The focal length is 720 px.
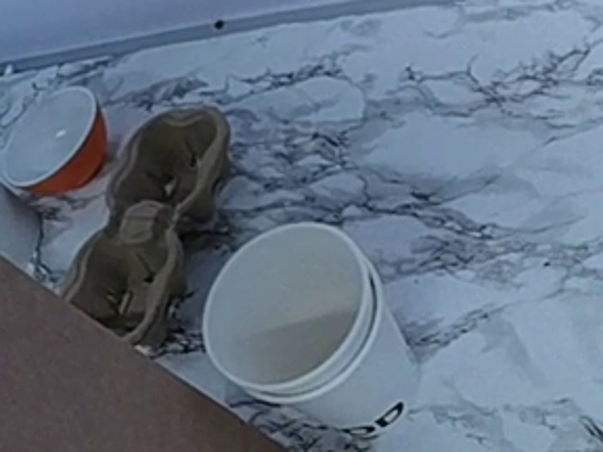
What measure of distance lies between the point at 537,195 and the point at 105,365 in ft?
0.993

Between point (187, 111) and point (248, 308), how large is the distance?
25.6 centimetres

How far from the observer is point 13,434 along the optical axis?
205 mm

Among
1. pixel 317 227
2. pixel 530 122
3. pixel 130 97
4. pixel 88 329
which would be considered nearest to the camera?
pixel 88 329

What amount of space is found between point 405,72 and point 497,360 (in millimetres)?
255

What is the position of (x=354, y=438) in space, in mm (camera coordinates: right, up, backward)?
(35, -128, -427)

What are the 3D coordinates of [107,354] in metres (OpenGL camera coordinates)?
(-0.077, -0.053, -0.282)

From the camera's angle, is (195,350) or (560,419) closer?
(560,419)

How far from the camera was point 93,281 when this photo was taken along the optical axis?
0.544 m

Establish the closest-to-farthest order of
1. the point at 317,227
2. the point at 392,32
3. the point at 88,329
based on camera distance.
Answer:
the point at 88,329
the point at 317,227
the point at 392,32

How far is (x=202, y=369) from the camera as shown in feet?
1.647

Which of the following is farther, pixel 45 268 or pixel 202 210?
pixel 45 268

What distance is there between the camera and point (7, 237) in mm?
628

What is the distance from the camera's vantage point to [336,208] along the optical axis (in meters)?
0.528

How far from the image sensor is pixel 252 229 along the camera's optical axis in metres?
0.552

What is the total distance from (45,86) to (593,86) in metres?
0.619

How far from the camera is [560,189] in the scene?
45.3cm

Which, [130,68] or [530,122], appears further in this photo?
[130,68]

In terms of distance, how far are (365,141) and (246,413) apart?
0.221 meters

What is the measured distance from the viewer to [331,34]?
0.633 meters

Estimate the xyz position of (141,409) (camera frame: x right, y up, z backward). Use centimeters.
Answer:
(-6.5, -7.7, -28.9)

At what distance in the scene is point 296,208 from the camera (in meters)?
0.545

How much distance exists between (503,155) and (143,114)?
14.43 inches
